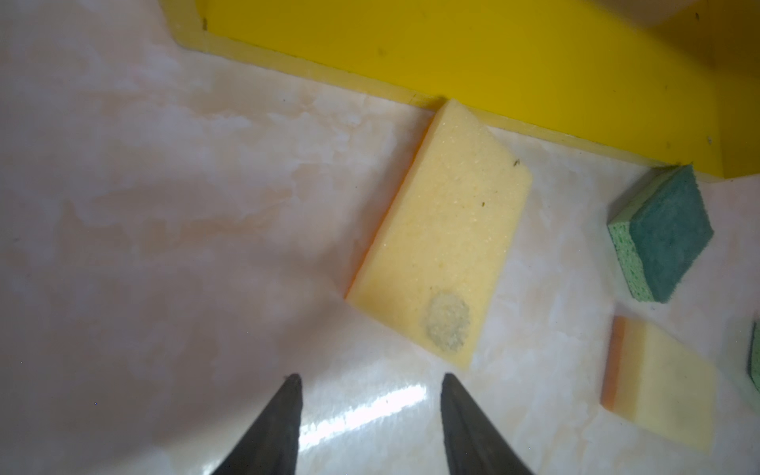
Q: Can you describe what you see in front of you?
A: I'm looking down at a pale, marbled, shiny surface with several pieces lying on it, some pale yellow with orange sides and some green. A bright yellow, open box-like object runs along the top, and two dark gripper fingers show at the bottom. A streak of light reflects off the surface between the fingers.
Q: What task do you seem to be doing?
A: I seem to be picking up sponges, perhaps to put them in the yellow box.
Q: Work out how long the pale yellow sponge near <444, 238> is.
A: approx. 11.1 centimetres
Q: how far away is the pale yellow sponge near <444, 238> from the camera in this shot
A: approx. 13.2 centimetres
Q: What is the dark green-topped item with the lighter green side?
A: A scouring sponge
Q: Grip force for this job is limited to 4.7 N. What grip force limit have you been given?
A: 4.7 N
